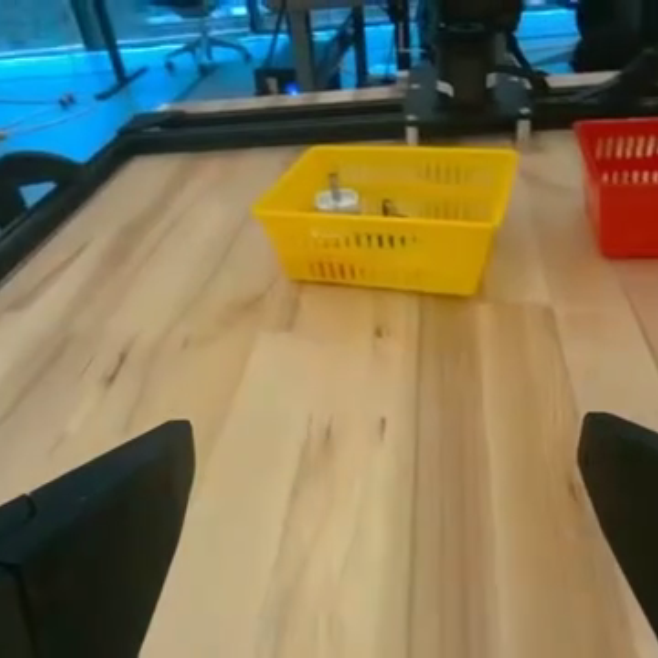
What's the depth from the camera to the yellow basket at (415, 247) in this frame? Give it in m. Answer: 0.354m
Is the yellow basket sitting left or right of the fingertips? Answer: right
